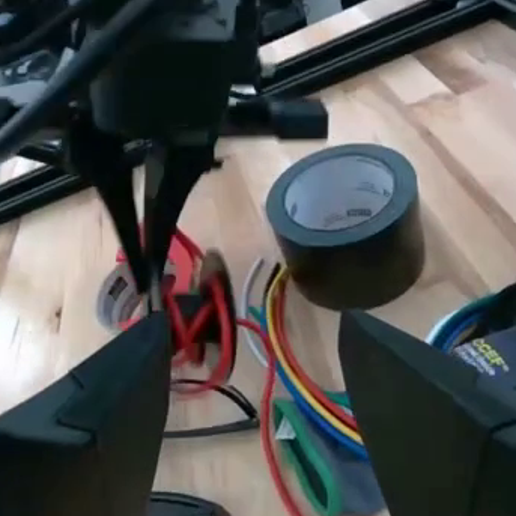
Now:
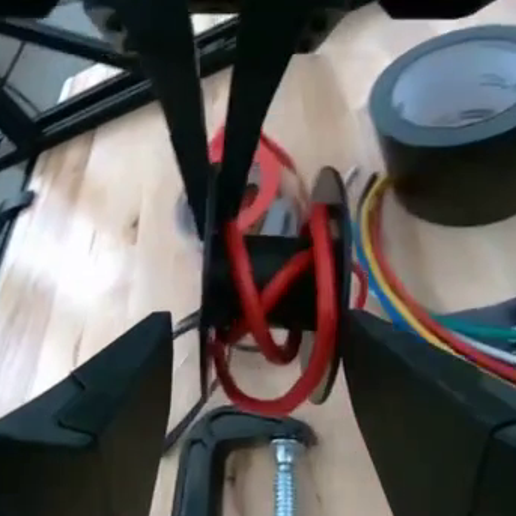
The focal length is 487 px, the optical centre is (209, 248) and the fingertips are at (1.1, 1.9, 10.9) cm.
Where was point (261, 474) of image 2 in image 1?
out of view
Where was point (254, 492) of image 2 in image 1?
out of view
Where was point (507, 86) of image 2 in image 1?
[378, 192]
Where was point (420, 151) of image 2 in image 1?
[310, 249]
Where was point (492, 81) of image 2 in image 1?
[366, 187]
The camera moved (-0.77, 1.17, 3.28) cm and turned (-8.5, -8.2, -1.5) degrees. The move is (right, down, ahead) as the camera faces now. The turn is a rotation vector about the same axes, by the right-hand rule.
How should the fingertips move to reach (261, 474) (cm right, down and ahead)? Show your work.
Match in image 1: out of view, so can't triangulate
Depth by eye ≈ 27.7 cm
Right of the camera ≈ 2.9 cm
Down from the camera ≈ 13.0 cm
Offset = (right, down, depth) - fingertips = (2.9, 13.0, 27.7) - (1.1, 1.9, 10.9) = (1.8, 11.1, 16.8) cm
Is that point where the fingertips would close? no
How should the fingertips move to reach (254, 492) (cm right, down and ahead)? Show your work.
Match in image 1: out of view, so can't triangulate
Depth by eye ≈ 27.2 cm
Right of the camera ≈ 2.5 cm
Down from the camera ≈ 13.8 cm
Offset = (right, down, depth) - fingertips = (2.5, 13.8, 27.2) - (1.1, 1.9, 10.9) = (1.4, 11.9, 16.3) cm
Is that point where the fingertips would close? no
